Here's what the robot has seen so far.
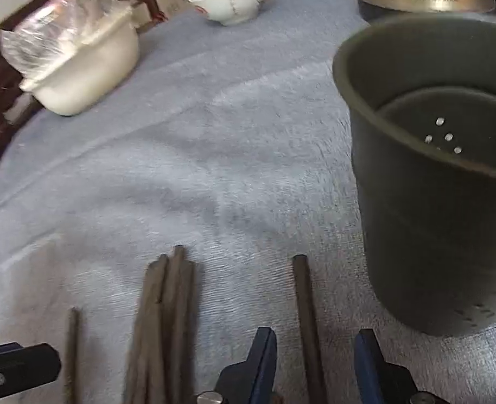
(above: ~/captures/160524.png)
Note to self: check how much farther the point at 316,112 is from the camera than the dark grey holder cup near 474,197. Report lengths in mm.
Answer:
174 mm
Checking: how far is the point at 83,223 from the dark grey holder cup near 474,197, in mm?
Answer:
248 mm
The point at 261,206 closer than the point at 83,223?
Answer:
yes
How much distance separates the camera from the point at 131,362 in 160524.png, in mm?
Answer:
144 mm
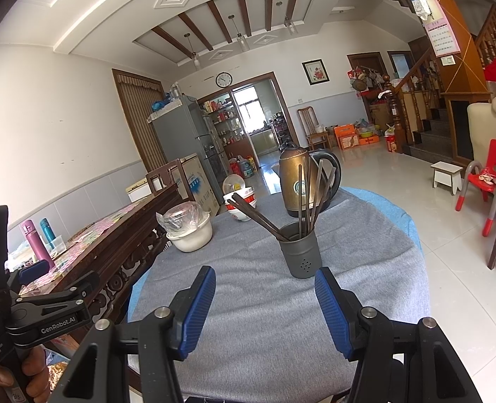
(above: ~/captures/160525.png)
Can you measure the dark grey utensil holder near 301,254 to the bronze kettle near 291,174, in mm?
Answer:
317 mm
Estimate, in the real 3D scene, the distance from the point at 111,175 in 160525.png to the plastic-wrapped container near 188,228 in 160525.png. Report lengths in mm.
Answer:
1814 mm
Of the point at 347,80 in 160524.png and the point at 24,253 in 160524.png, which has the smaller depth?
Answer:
the point at 347,80 in 160524.png
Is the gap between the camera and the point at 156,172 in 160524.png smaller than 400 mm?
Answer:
yes
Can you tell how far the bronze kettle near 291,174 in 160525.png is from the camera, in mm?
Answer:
660 mm
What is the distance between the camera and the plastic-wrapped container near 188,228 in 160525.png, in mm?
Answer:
723 mm
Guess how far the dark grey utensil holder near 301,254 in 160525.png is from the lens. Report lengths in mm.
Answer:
406 mm
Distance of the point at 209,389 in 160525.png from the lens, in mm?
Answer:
237 mm
